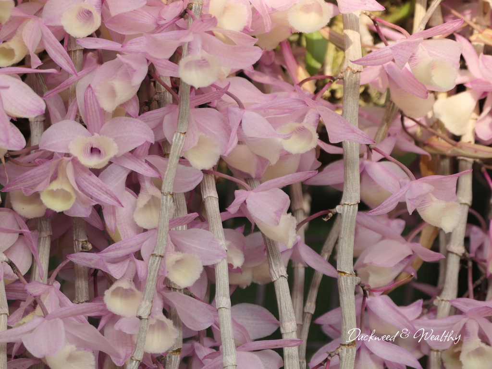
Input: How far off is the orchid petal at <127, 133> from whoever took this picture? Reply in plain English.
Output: The distance between the lens and the orchid petal at <127, 133> is 0.305 metres.
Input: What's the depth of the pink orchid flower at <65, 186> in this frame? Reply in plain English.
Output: Seen from the camera, the pink orchid flower at <65, 186> lies at a depth of 0.303 metres.
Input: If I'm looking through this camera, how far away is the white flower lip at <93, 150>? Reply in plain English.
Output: The depth of the white flower lip at <93, 150> is 0.308 metres.
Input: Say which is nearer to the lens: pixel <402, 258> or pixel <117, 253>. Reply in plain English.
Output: Between pixel <402, 258> and pixel <117, 253>, the one that comes first in depth is pixel <117, 253>.
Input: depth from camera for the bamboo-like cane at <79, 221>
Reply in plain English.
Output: Looking through the camera, the bamboo-like cane at <79, 221> is about 0.328 metres away.
